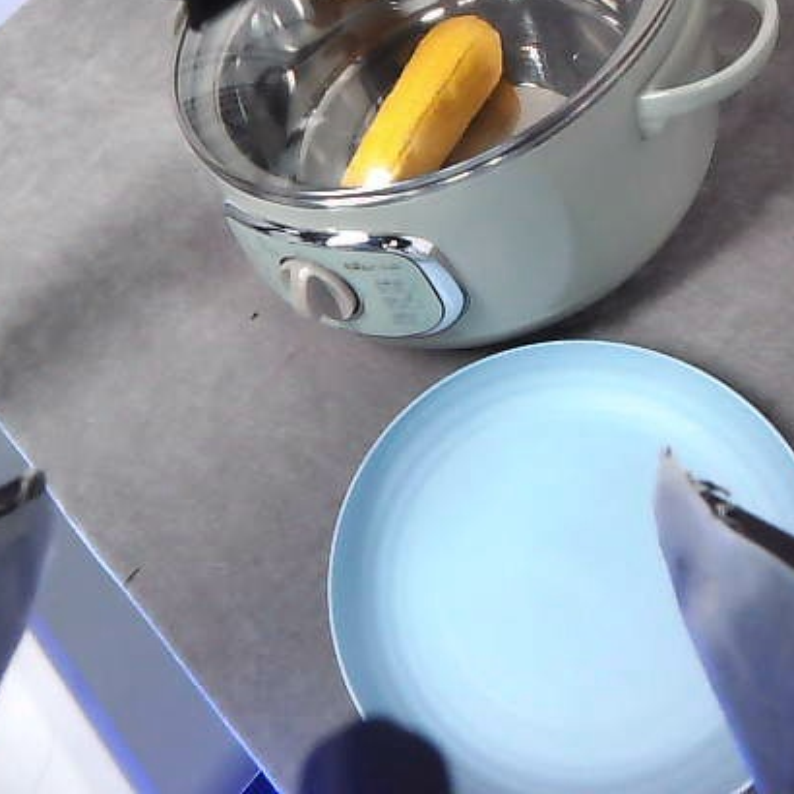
(1) Toward the light blue plate located at (508, 624), does the corn located at (452, 72) need to move up or down in the image?
Solution: down
(2) Which way along the left-right axis of the frame is the corn located at (452, 72) from the hand?
Solution: right
(3) Which horizontal way, in image terms, does the light blue plate located at (508, 624) need to be moved to align with the gripper?
Solution: left
(4) do the fingertips overshoot the corn located at (452, 72) when the gripper goes 700 mm forward?
Solution: yes
